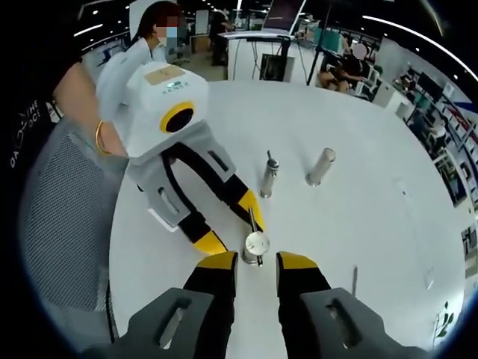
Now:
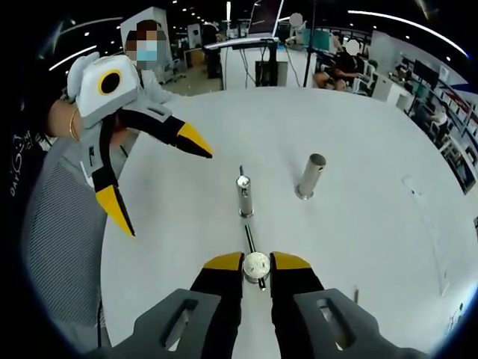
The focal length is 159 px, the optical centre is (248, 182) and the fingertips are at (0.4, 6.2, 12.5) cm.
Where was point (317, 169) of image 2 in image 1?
[328, 161]
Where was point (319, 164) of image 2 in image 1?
[330, 158]
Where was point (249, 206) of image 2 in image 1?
[269, 186]
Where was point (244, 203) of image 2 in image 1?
[265, 184]
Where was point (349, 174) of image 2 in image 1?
[351, 170]
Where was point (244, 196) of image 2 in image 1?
[271, 177]
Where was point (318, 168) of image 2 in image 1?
[329, 161]
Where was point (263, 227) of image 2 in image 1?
[278, 207]
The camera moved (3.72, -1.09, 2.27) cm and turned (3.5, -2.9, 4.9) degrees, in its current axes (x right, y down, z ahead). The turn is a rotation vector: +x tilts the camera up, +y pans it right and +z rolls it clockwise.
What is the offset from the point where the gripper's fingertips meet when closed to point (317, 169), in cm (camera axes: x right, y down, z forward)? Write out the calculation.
Same point in image 1: (328, 161)
Lens distortion: too large to triangulate
Depth by eye ≈ 16.1 cm
Right of the camera ≈ 7.4 cm
Down from the camera ≈ -1.4 cm
From the fingertips = (right, down, depth) - fingertips = (7.4, -1.4, 16.1) - (0.4, 6.2, 12.5) = (7.0, -7.6, 3.6) cm
Between the fingers? no
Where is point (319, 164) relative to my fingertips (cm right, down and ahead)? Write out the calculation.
Same point in image 1: (330, 158)
Lens distortion: too large to triangulate
Depth by eye ≈ 15.7 cm
Right of the camera ≈ 7.5 cm
Down from the camera ≈ -1.9 cm
From the fingertips = (right, down, depth) - fingertips = (7.5, -1.9, 15.7) - (0.4, 6.2, 12.5) = (7.1, -8.1, 3.2) cm
Between the fingers? no
